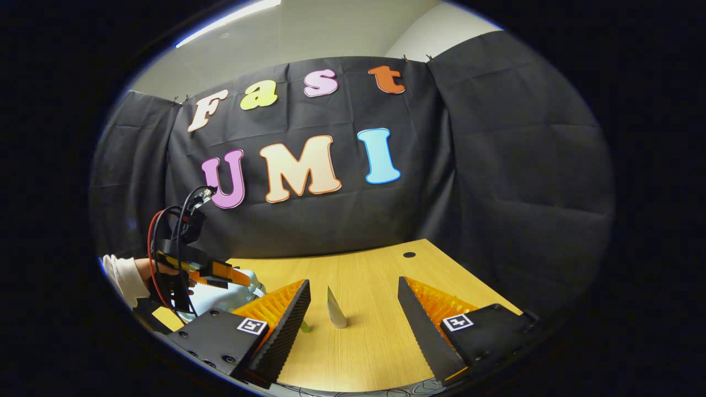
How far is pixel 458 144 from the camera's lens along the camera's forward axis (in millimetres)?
832

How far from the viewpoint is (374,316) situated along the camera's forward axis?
38.9 centimetres

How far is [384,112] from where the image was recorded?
2.697 feet

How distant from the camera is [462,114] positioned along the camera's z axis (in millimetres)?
732

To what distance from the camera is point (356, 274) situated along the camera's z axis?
63.9 cm

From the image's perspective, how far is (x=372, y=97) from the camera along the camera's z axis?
81.2 centimetres

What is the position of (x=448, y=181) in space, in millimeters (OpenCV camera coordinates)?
(542, -158, 901)

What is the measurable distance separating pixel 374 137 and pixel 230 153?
74.1 cm

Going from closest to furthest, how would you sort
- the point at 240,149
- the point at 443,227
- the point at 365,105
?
1. the point at 240,149
2. the point at 365,105
3. the point at 443,227

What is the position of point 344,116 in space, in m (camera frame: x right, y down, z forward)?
(-0.049, -0.521, 0.808)

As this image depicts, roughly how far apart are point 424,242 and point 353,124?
0.766 meters

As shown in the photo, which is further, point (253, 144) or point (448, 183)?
point (448, 183)

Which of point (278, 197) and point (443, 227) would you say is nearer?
point (278, 197)

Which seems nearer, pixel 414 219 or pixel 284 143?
pixel 284 143

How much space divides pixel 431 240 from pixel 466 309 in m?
0.918

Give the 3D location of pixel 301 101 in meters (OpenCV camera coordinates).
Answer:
(-0.283, -0.641, 0.779)

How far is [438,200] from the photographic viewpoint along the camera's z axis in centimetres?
90.4

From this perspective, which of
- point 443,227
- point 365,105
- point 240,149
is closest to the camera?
point 240,149

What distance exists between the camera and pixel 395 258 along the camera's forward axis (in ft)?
2.366

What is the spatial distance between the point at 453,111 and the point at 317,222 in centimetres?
105.3

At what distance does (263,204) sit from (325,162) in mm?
380

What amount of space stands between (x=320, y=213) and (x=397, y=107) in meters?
0.777

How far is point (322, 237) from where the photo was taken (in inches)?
32.98
